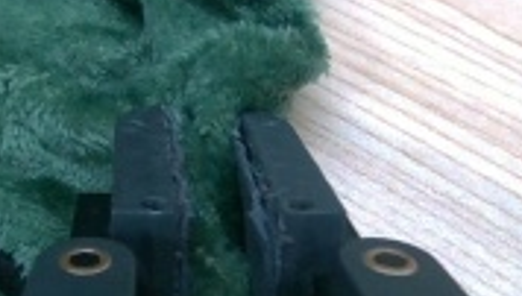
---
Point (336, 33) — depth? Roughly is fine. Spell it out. fourteen centimetres
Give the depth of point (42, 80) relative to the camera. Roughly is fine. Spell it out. ten centimetres
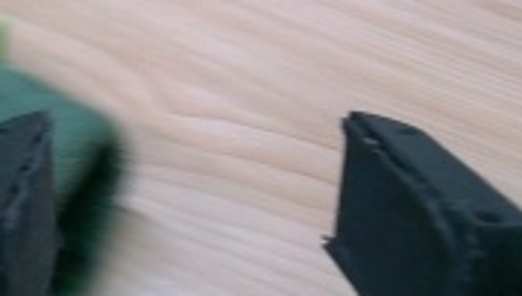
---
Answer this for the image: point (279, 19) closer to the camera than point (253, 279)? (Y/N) N
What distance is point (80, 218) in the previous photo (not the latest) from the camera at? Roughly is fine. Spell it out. eight centimetres
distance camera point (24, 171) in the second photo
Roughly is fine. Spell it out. eight centimetres
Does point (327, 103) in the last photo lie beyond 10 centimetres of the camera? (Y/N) Y
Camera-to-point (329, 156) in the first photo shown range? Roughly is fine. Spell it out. thirteen centimetres
